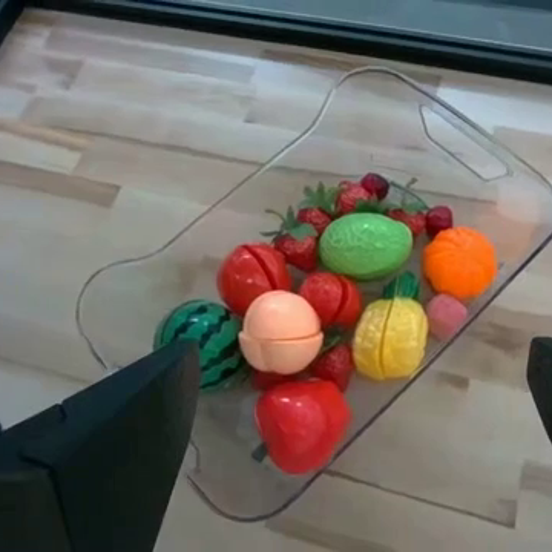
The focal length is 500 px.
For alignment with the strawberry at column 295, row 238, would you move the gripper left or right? The answer is left.
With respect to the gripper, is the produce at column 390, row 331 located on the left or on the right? That's right.
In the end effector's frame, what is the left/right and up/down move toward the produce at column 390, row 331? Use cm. In the end effector's frame, pointing the fingers straight at the produce at column 390, row 331 calls for a shift of 3 cm right and 9 cm down.
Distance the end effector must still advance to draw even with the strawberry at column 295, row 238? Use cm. Roughly 25 cm.
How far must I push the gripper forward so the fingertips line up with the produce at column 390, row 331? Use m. Around 0.19 m forward.
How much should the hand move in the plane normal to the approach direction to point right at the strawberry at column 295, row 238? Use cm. It's 4 cm left and 5 cm down in the gripper's frame.
